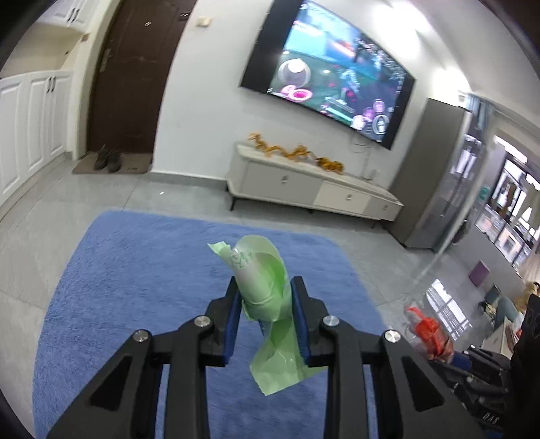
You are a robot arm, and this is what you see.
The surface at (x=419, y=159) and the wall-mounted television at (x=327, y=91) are 4 feet apart.
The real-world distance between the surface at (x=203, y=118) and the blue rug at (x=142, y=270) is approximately 4 feet.
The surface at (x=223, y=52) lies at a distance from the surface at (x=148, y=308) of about 5 feet.
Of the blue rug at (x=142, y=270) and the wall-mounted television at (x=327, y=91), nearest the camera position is the blue rug.
